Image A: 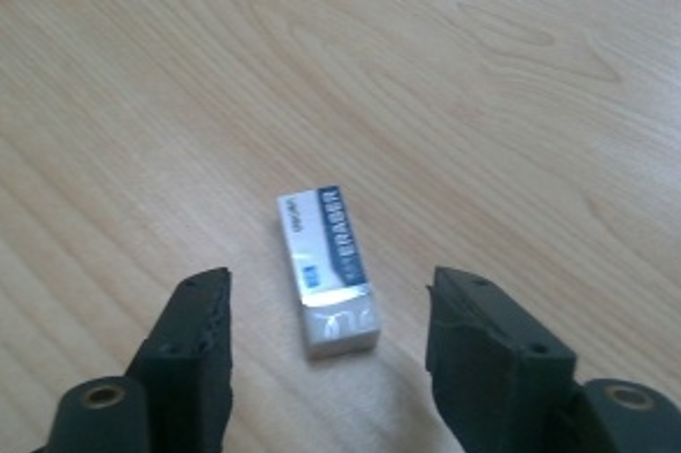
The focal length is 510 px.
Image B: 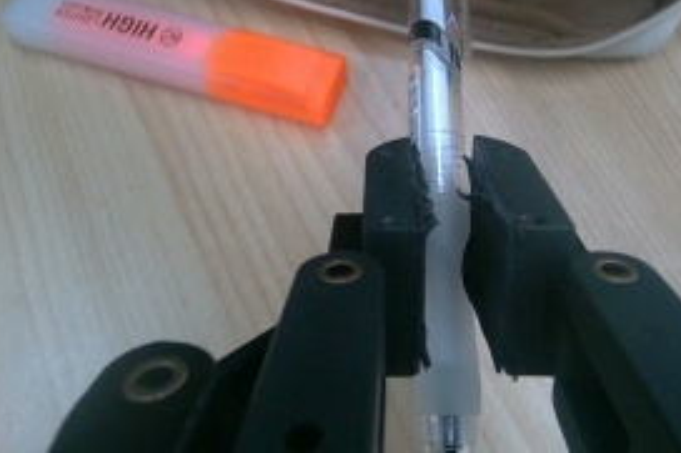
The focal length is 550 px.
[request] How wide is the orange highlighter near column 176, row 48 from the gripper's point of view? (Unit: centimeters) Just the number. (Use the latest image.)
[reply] 2.2
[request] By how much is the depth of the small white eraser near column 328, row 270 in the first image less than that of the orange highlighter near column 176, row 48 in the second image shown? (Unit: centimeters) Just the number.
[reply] 4.8
